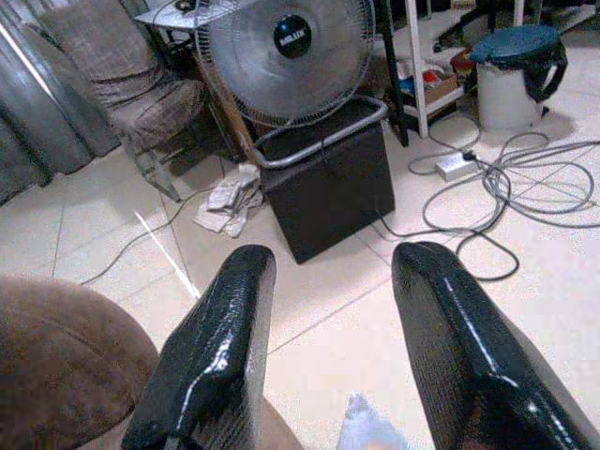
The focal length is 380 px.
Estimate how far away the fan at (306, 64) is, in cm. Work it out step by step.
Actual size ≈ 42.9 cm
Endpoints: (201, 64), (367, 64)
Size in pixels = 367 - 201 = 166 px
Distance = focal length × actual size / size in pixels = 380 × 42.9 / 166 = 98.2 cm
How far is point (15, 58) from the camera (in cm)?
194.0
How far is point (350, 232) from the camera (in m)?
1.178
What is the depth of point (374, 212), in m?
1.180
